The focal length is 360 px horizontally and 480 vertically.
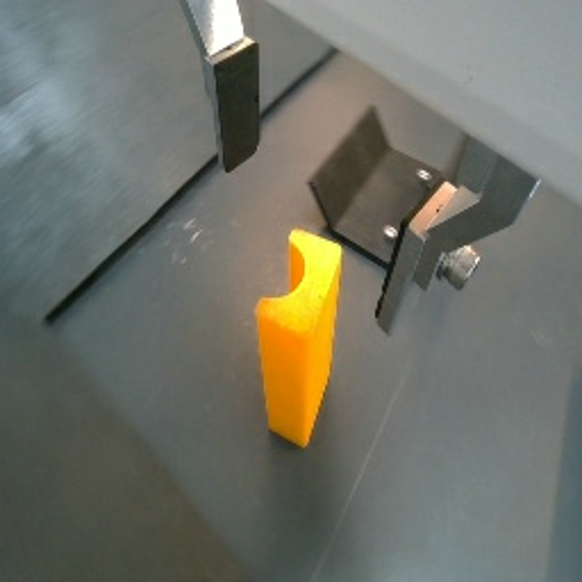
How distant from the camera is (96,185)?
1.031 feet

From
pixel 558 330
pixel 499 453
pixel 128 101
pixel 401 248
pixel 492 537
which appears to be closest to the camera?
pixel 401 248

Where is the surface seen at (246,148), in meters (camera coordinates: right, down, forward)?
(-0.016, -0.046, 0.151)

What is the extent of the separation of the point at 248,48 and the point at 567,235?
1.106 feet

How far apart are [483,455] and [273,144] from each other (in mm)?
306

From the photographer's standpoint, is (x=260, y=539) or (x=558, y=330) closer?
(x=260, y=539)

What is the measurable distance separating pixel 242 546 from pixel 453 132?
38.9 cm

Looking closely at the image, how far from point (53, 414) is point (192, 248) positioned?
0.156m

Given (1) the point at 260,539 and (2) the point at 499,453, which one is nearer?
(1) the point at 260,539

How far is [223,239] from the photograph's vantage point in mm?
335

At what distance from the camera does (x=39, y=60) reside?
299 millimetres

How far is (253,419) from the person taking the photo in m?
0.249

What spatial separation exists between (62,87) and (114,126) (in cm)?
4.5

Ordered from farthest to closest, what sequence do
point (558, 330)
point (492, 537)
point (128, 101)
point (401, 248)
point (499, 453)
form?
1. point (128, 101)
2. point (558, 330)
3. point (499, 453)
4. point (492, 537)
5. point (401, 248)

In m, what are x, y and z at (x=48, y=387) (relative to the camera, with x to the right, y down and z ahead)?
(-0.152, 0.046, 0.228)

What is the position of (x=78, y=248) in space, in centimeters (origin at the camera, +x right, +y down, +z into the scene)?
(-17.6, -2.8, 30.2)

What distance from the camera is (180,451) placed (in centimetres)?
23.9

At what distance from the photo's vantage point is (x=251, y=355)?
0.899ft

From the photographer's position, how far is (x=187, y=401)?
0.257 m

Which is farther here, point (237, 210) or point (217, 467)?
point (237, 210)

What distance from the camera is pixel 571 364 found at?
0.262 metres

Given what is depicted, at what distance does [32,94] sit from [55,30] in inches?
2.01

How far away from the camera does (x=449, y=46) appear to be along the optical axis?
0.065 metres
